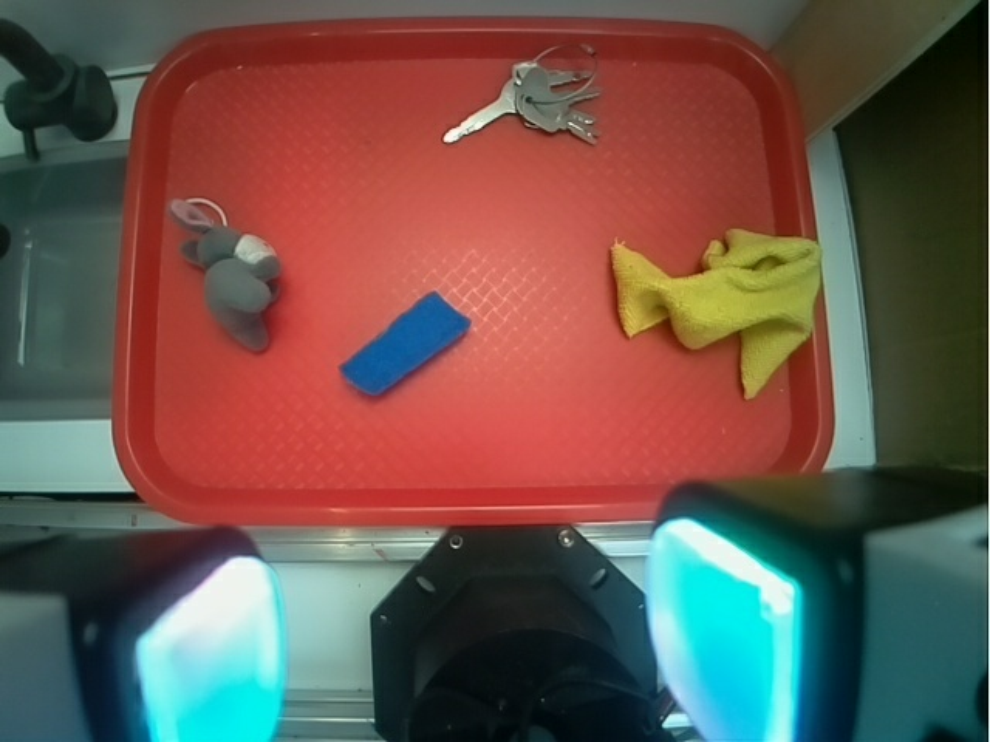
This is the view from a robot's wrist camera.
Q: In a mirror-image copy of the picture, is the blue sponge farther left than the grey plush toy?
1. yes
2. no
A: 1
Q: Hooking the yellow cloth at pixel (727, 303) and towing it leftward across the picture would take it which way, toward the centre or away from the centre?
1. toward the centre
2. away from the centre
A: 1
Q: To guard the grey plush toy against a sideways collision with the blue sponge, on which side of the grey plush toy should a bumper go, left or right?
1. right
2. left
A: 1
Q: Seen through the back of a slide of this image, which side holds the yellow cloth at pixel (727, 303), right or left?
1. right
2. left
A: 2
